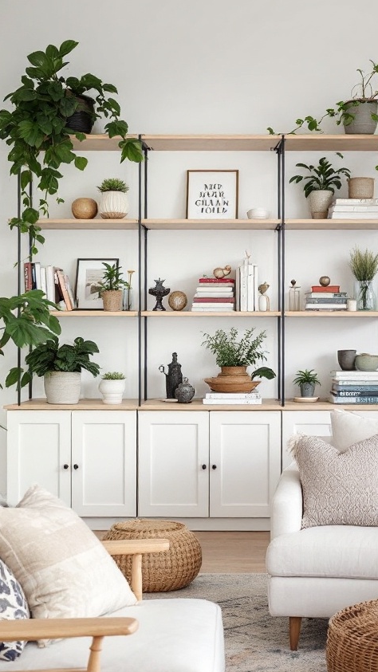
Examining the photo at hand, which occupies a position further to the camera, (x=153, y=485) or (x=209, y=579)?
(x=153, y=485)

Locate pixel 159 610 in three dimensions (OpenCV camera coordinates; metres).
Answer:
(-0.08, 0.80, 2.54)

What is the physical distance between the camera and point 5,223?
17.8 ft

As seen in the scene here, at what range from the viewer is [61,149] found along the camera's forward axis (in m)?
4.86

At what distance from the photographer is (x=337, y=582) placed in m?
3.16

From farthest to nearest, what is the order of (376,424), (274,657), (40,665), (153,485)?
(153,485) → (376,424) → (274,657) → (40,665)

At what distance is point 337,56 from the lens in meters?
5.32

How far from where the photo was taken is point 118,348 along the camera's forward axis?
17.8ft

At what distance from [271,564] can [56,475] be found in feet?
6.82

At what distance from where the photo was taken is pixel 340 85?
533cm

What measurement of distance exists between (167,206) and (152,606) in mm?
3250

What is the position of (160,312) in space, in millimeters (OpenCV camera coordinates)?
(-165, -135, 5072)

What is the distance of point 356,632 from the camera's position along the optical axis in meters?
2.62

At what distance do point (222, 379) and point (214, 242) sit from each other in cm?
90

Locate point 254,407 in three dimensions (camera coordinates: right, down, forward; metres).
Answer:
(0.37, 0.41, 4.93)

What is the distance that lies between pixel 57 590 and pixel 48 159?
3108 millimetres

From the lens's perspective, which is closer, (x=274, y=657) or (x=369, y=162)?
(x=274, y=657)

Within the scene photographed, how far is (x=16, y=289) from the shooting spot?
17.8 feet

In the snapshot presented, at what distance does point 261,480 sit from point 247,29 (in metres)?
2.74

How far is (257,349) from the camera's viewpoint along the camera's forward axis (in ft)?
17.6

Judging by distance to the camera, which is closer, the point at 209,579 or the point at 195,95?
the point at 209,579

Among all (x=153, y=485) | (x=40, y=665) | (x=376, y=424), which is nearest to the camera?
(x=40, y=665)

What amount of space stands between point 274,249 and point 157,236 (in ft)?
2.41
